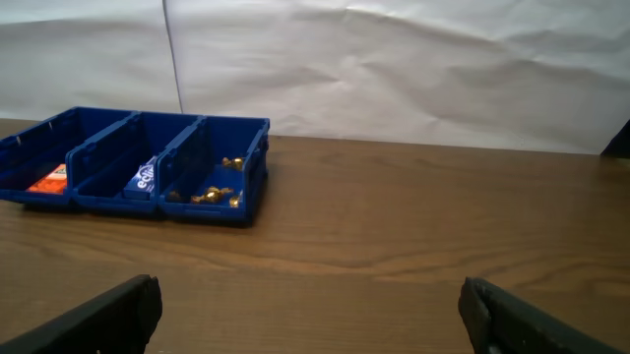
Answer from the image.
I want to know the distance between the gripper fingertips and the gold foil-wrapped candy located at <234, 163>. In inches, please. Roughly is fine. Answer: 17 in
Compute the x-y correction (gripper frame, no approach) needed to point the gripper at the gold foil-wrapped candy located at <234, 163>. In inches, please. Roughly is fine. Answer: 5 in to the left; 6 in down
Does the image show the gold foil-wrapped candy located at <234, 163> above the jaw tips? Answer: yes
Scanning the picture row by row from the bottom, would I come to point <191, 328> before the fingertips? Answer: yes
